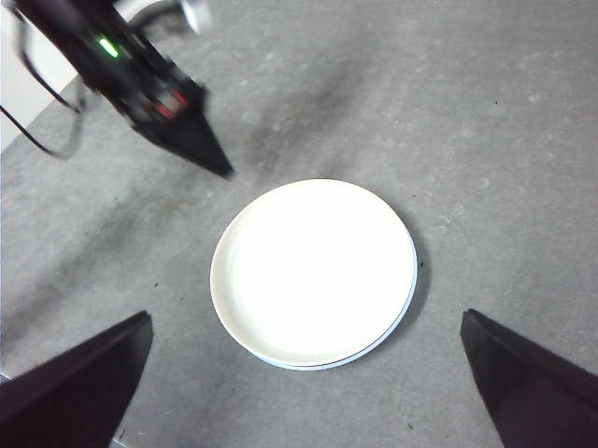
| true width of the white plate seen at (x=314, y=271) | 0.20 metres |
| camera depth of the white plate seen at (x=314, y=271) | 0.44 metres |
